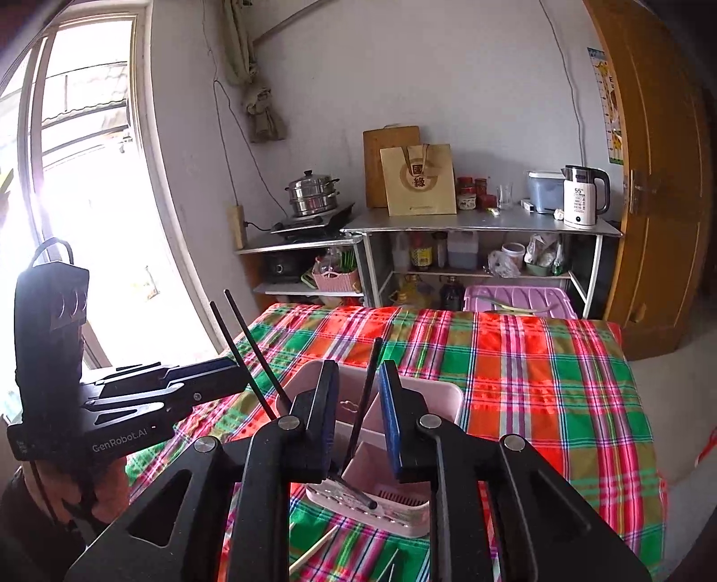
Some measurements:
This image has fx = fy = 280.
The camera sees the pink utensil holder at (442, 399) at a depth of 206 mm.
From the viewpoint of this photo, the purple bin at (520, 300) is 1130 mm away.
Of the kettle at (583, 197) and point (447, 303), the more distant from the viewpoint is point (447, 303).
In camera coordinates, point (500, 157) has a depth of 1125 mm.
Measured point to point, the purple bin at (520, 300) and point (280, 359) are 1116 mm apart.
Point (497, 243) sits 1314 mm from the camera.
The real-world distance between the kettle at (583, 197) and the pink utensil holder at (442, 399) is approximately 1024 mm.
